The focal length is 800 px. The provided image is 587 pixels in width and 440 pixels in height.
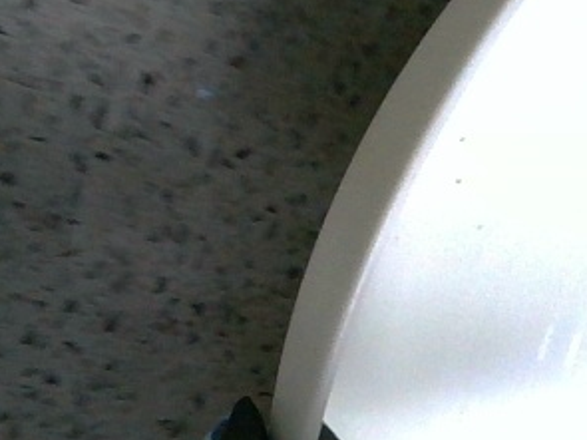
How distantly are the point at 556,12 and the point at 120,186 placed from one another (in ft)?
0.201

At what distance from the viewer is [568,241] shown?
0.421 ft

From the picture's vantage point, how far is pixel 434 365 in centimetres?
11.9

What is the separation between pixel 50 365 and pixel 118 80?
0.129 feet

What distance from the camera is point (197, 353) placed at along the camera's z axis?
11.6 centimetres

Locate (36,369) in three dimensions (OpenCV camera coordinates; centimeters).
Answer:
(-3.5, 2.0, 10.3)

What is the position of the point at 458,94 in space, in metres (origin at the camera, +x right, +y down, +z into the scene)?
(0.015, -0.011, 0.076)

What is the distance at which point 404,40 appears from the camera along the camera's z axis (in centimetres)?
13.0

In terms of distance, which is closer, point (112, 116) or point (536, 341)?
point (112, 116)

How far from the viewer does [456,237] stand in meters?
0.115

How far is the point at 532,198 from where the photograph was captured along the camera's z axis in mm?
121

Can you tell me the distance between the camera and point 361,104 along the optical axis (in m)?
0.126

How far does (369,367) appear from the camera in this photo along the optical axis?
11.1cm

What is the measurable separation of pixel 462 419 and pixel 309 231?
0.122 feet

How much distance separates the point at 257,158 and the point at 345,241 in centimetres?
3.9

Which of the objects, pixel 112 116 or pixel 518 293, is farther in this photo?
pixel 518 293

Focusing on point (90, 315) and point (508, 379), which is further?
point (508, 379)

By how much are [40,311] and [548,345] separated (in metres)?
0.080

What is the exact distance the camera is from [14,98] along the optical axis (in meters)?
0.097

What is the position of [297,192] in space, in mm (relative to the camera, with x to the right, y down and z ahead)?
(0, -4, 122)
